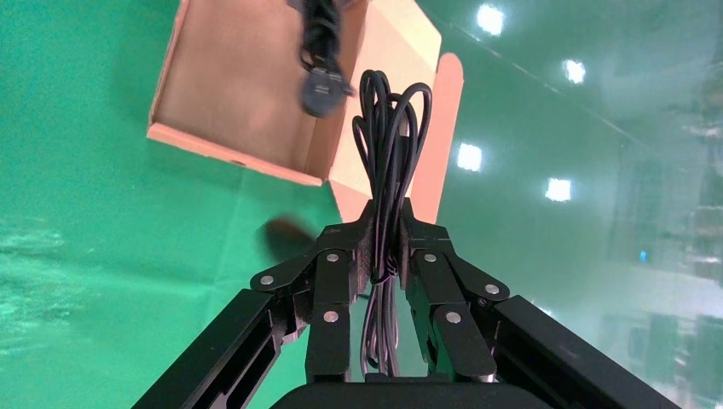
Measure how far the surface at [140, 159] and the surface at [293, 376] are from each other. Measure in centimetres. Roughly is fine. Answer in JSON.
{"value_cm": 29}
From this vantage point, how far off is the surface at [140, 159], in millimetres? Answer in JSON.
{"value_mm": 355}
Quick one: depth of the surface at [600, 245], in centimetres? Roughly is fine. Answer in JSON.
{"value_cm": 85}
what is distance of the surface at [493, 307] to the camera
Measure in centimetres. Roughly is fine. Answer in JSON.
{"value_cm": 9}
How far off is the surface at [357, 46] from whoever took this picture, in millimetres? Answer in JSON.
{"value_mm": 438}
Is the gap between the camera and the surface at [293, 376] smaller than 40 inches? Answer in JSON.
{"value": true}
